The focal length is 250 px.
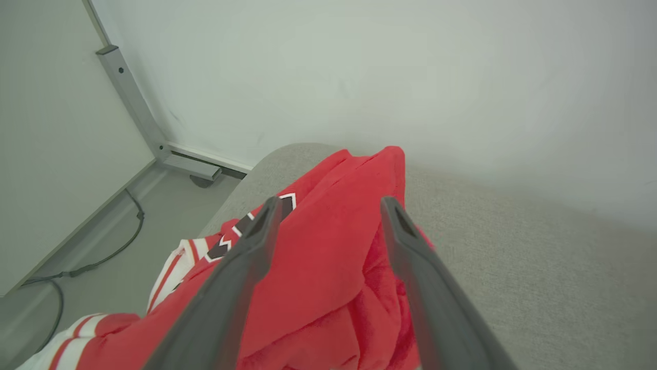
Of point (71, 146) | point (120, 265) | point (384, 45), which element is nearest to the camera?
point (384, 45)

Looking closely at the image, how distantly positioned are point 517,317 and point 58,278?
88.4cm

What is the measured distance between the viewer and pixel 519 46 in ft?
1.058

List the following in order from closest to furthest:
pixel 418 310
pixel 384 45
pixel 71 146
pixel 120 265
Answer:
pixel 418 310 → pixel 384 45 → pixel 71 146 → pixel 120 265

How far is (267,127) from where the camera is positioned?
0.594 meters

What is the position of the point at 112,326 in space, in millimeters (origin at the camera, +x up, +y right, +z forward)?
(-94, -134, 152)

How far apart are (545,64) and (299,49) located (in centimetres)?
36.8

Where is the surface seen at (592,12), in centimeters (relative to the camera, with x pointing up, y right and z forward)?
(19.7, 31.8, 27.1)

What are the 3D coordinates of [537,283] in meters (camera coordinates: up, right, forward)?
(-0.097, 0.195, 0.221)

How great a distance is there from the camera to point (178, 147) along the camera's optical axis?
741mm

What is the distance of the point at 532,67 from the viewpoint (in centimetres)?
33.3

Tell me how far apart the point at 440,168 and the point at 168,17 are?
614 millimetres

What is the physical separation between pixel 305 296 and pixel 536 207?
30.3 cm

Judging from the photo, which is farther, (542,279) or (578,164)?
(578,164)

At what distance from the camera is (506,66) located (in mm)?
344

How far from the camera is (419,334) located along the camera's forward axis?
6.6cm

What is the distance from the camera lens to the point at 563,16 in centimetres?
28.5

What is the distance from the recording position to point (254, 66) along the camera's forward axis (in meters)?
0.489

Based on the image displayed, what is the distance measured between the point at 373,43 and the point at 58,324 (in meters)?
0.832

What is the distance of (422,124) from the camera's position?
1.476ft

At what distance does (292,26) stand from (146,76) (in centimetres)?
42.9

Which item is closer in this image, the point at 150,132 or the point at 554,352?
the point at 554,352

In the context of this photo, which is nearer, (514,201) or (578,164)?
(514,201)
